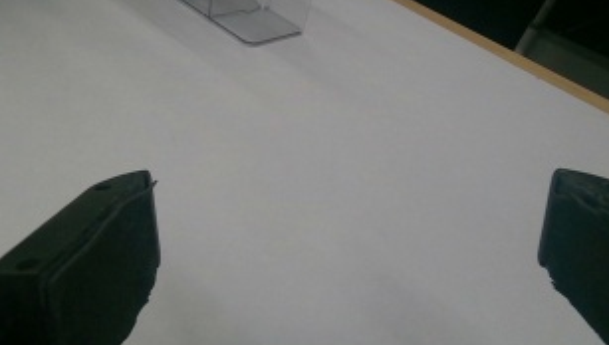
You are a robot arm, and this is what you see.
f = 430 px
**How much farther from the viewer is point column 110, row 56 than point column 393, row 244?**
0.053 m.

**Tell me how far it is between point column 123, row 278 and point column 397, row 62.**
0.291 m.

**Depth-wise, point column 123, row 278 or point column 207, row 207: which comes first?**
Point column 123, row 278.

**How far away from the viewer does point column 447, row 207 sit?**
0.217 m.

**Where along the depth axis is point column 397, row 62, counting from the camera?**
0.329 m.

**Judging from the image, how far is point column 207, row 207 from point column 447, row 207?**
0.118 m.

